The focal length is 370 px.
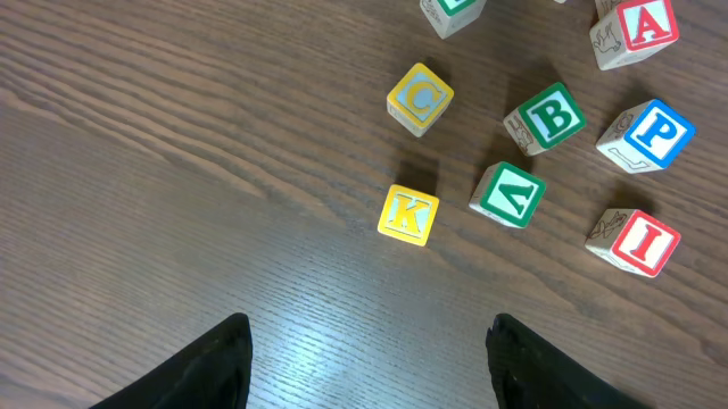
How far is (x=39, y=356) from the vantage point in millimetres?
267

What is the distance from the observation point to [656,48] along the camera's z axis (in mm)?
215

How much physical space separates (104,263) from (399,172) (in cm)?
22.2

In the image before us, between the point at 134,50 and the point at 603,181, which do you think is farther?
the point at 134,50

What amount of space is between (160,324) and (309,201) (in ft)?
0.455

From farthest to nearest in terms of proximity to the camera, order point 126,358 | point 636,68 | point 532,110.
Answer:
point 126,358
point 636,68
point 532,110

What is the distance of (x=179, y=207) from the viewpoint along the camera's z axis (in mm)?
260

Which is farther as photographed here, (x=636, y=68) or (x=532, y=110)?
(x=636, y=68)

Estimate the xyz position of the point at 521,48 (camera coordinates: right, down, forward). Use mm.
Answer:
(103, -104, 244)

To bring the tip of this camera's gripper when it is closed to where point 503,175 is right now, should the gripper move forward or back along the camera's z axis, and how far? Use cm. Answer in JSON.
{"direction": "forward", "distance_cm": 12.0}

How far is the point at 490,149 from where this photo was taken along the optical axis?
245 mm

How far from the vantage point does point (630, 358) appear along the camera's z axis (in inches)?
9.37

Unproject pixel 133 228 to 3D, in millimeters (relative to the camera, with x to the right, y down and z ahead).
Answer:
(-167, 17, 263)

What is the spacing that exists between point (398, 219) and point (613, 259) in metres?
0.132

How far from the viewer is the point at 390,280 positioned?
0.249m

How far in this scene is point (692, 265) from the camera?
0.236 metres

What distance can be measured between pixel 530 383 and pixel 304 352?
20.8 centimetres

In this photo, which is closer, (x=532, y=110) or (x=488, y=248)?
(x=532, y=110)

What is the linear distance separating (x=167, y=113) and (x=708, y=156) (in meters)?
0.364

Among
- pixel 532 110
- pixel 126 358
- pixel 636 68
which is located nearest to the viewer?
pixel 532 110

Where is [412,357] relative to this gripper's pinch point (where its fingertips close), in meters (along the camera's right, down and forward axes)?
(0.031, 0.069, 0.153)

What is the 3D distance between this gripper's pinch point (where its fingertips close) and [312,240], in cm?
16.3

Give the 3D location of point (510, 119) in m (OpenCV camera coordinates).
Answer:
(0.090, -0.054, 0.233)

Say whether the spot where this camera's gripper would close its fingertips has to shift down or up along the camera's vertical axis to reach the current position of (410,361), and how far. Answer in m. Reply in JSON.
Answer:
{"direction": "down", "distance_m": 0.072}

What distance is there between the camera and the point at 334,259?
0.827 feet

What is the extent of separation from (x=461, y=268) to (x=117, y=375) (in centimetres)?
25.6

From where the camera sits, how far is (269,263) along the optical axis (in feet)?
0.838
